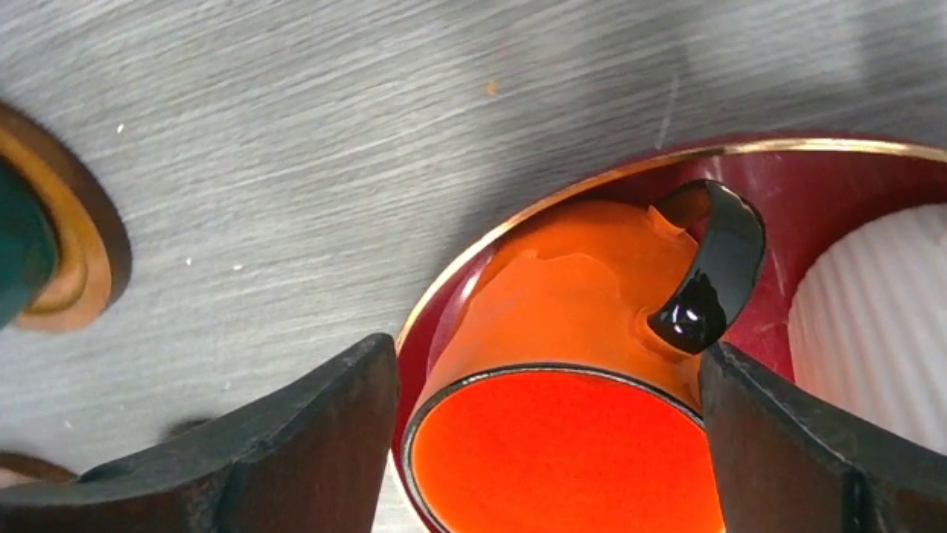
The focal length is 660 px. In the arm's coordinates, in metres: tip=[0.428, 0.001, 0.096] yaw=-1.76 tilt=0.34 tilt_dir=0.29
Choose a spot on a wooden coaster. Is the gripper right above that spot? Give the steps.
Wooden coaster: pixel (95, 268)
Where the gripper would land: (547, 343)
Offset right in the picture ≈ -0.194 m
Offset up in the picture ≈ -0.045 m (measured parallel to the ground, though from here the point appears above the landing spot)
Picture right, in the arm's axes = (cos(yaw), sin(yaw)) = (cos(-1.76), sin(-1.76)) = (-0.188, -0.982)
Picture up, in the arm's axes = (-sin(yaw), cos(yaw)) = (0.982, -0.188)
Move = offset right × picture right + offset up × picture up = -0.194 × (-0.188, -0.982) + (-0.045) × (0.982, -0.188) = (-0.008, 0.199) m
New position = tip + move = (0.428, 0.001) + (-0.008, 0.199) = (0.420, 0.200) m
Length of the move = √((-0.008)² + 0.199²) = 0.199 m
Lined up (within 0.02 m)? 0.199 ≥ 0.02, so no
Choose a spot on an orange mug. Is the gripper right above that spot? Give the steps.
Orange mug: pixel (556, 466)
Where the gripper would land: (547, 343)
Offset right in the picture ≈ 0.003 m
Offset up in the picture ≈ -0.037 m
Picture right, in the arm's axes = (cos(yaw), sin(yaw)) = (cos(-1.76), sin(-1.76)) = (-0.188, -0.982)
Picture up, in the arm's axes = (-sin(yaw), cos(yaw)) = (0.982, -0.188)
Move = offset right × picture right + offset up × picture up = 0.003 × (-0.188, -0.982) + (-0.037) × (0.982, -0.188) = (-0.037, 0.004) m
New position = tip + move = (0.428, 0.001) + (-0.037, 0.004) = (0.391, 0.005) m
Length of the move = √((-0.037)² + 0.004²) = 0.037 m
Lined up (within 0.02 m)? 0.037 ≥ 0.02, so no
